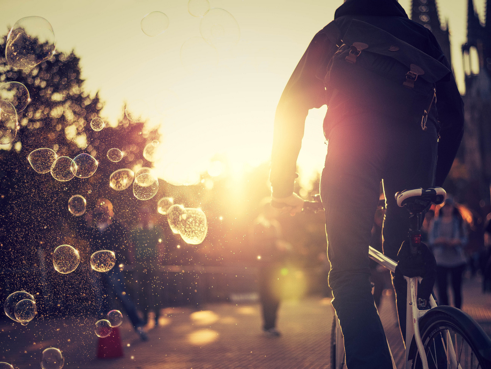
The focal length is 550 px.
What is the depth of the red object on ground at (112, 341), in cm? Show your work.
Edges: (112, 328), (112, 358)
Real size ≈ 33.9 cm
Apparent size = 358 - 328 = 30 px
Depth = focal length × real size / apparent size = 550 × 33.9 / 30 = 621.5 cm
